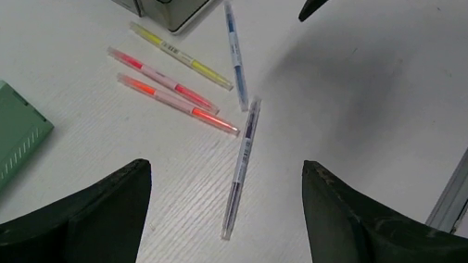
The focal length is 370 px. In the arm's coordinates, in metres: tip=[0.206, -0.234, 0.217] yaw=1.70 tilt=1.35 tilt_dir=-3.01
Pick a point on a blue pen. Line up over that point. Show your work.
Blue pen: pixel (235, 49)
Where the gripper would land: (230, 247)
Offset right in the picture ≈ 0.002 m
Offset up in the picture ≈ 0.220 m
Picture right, in the arm's axes = (cos(yaw), sin(yaw)) = (cos(1.70), sin(1.70)) = (-0.129, 0.992)
Picture up, in the arm's axes = (-sin(yaw), cos(yaw)) = (-0.992, -0.129)
Move = offset right · picture right + offset up · picture up = 0.002 · (-0.129, 0.992) + 0.220 · (-0.992, -0.129) = (-0.218, -0.026) m
Goal = tip + move = (0.206, -0.234) + (-0.218, -0.026) = (-0.012, -0.260) m
Length of the move = √((-0.218)² + (-0.026)²) = 0.220 m
Already lined up (within 0.02 m)? 0.220 ≥ 0.02, so no
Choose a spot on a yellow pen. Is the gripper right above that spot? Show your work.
Yellow pen: pixel (171, 50)
Where the gripper would land: (230, 247)
Offset right in the picture ≈ -0.072 m
Offset up in the picture ≈ 0.217 m
Picture right, in the arm's axes = (cos(yaw), sin(yaw)) = (cos(1.70), sin(1.70)) = (-0.129, 0.992)
Picture up, in the arm's axes = (-sin(yaw), cos(yaw)) = (-0.992, -0.129)
Move = offset right · picture right + offset up · picture up = -0.072 · (-0.129, 0.992) + 0.217 · (-0.992, -0.129) = (-0.206, -0.099) m
Goal = tip + move = (0.206, -0.234) + (-0.206, -0.099) = (0.000, -0.333) m
Length of the move = √((-0.206)² + (-0.099)²) = 0.229 m
Lined up (within 0.02 m)? 0.229 ≥ 0.02, so no
